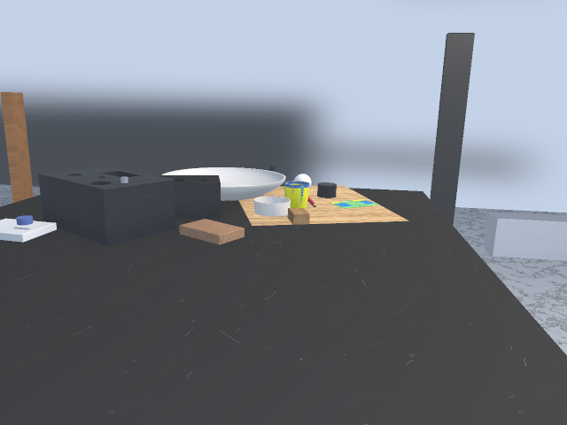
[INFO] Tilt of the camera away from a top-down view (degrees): 77
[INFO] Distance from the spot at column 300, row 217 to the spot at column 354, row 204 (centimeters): 20.1
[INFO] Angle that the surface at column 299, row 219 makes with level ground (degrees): 89
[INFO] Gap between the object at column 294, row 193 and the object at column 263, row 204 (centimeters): 1.1
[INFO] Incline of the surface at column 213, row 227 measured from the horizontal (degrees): 0
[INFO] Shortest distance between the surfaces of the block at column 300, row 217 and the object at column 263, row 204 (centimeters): 1.7
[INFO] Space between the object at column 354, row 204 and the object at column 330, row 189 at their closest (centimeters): 3.9
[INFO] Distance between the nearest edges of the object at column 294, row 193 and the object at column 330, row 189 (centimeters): 8.7
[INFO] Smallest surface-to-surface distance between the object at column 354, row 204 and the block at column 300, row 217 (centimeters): 11.6
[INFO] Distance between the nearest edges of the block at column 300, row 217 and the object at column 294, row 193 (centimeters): 6.3
